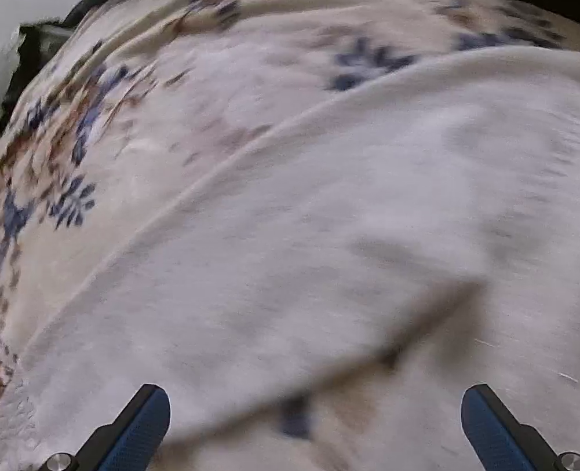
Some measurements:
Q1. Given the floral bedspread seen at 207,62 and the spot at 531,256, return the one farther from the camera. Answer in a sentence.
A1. I think the floral bedspread seen at 207,62.

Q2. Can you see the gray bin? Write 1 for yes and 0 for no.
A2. 0

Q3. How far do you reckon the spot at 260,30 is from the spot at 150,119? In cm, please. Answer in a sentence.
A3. It comes to 13 cm.

